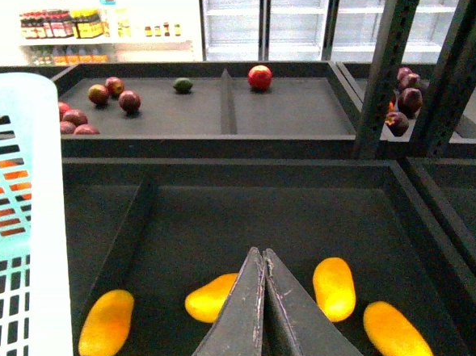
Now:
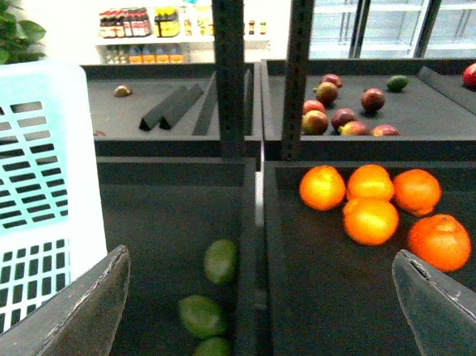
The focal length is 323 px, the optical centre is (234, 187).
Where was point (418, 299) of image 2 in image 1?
on the gripper
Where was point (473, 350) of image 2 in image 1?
on the gripper
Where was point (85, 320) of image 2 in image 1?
on the gripper
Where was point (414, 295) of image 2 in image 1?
on the gripper
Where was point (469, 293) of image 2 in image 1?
on the gripper
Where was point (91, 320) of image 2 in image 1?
on the gripper
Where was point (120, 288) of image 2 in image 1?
on the gripper
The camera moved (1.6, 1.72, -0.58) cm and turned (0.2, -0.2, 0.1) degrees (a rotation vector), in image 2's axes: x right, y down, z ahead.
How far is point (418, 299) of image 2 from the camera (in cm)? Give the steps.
In image 1: it moves with the camera, so can't triangulate
Estimated depth ≈ 8.8 cm
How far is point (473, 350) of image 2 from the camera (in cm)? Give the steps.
In image 1: it moves with the camera, so can't triangulate
Estimated depth ≈ 7.1 cm
